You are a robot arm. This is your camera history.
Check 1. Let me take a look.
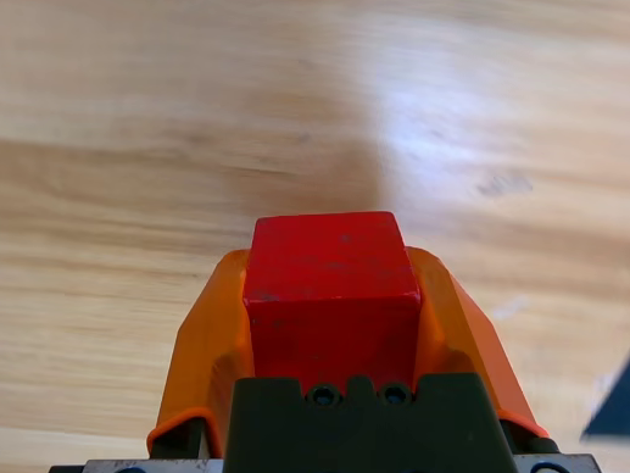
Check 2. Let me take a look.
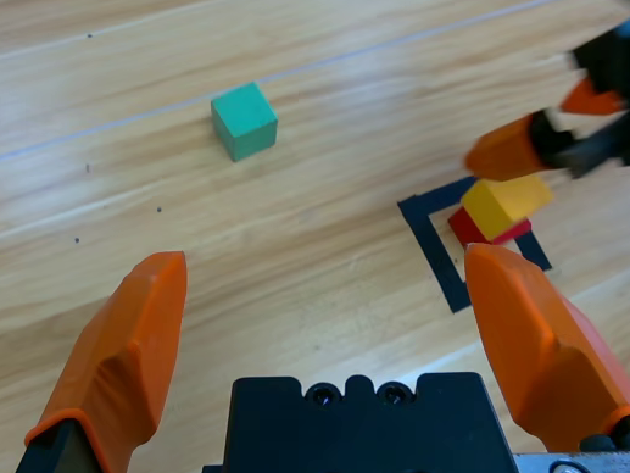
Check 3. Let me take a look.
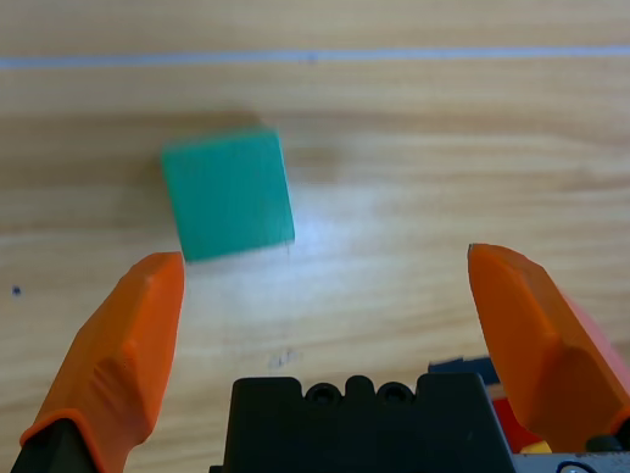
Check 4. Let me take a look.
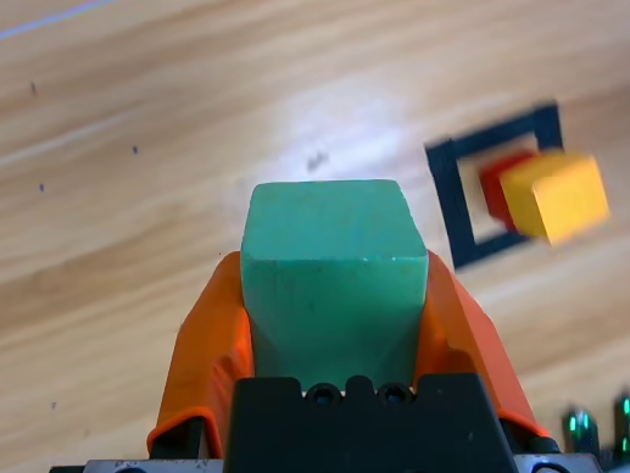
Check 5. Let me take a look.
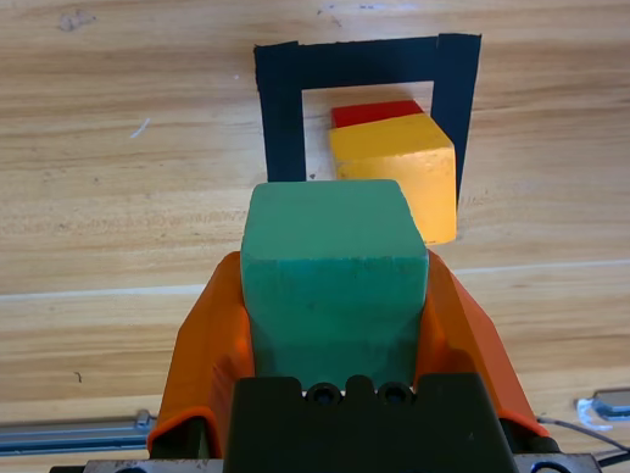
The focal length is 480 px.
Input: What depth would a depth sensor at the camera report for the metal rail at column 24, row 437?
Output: 32.5 centimetres
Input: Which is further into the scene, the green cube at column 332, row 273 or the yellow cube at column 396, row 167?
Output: The yellow cube
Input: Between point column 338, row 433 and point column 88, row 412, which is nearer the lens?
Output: Point column 338, row 433
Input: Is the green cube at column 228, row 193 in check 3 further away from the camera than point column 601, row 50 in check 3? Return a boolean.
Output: False
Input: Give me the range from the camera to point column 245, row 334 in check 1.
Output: 10.4 centimetres
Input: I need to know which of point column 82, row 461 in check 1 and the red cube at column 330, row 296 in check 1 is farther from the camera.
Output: Point column 82, row 461 in check 1
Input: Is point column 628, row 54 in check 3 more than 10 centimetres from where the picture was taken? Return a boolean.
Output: True
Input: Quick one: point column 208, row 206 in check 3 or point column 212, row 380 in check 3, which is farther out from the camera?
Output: Point column 212, row 380 in check 3
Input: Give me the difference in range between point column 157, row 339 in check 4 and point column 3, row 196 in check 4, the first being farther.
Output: 4.6 centimetres
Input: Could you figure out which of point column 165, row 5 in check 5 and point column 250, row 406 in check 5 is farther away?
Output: Point column 165, row 5 in check 5
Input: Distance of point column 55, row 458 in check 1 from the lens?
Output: 22.5 centimetres
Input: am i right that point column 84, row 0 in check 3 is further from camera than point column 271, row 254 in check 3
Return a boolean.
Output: False
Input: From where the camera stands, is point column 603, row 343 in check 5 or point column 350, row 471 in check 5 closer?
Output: Point column 350, row 471 in check 5
